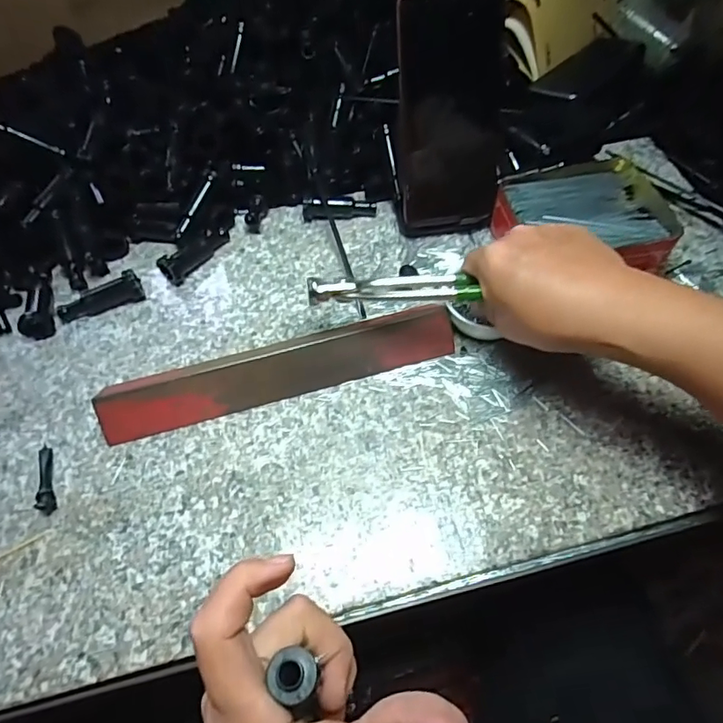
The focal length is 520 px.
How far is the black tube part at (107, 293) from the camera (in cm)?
42.6
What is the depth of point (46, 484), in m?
0.346
